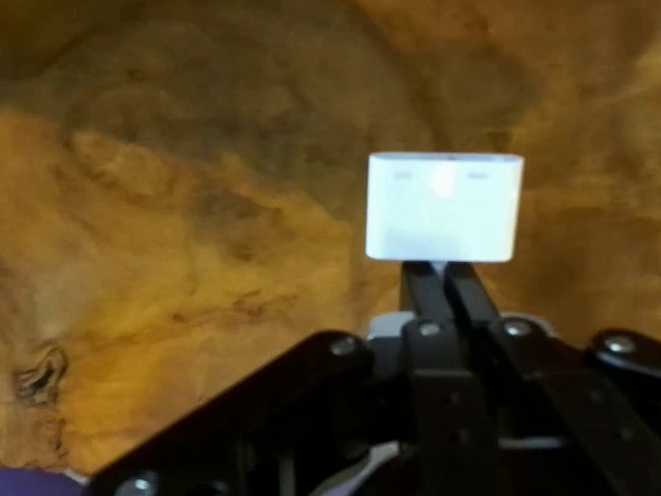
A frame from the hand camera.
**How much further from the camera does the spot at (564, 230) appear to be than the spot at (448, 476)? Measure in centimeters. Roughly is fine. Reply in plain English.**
9 centimetres more distance.

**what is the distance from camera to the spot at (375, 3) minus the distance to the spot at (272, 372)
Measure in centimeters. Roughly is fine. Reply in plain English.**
The spot at (375, 3) is farther by 4 centimetres.

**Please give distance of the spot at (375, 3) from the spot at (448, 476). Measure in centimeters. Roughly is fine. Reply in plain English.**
Around 12 centimetres, point to point.

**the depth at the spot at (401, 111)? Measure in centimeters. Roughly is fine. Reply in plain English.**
Maybe 17 centimetres.

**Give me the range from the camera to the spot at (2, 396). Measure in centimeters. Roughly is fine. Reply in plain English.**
The camera is 23 centimetres from the spot at (2, 396).

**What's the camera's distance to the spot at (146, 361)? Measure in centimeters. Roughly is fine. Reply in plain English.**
Looks like 23 centimetres.

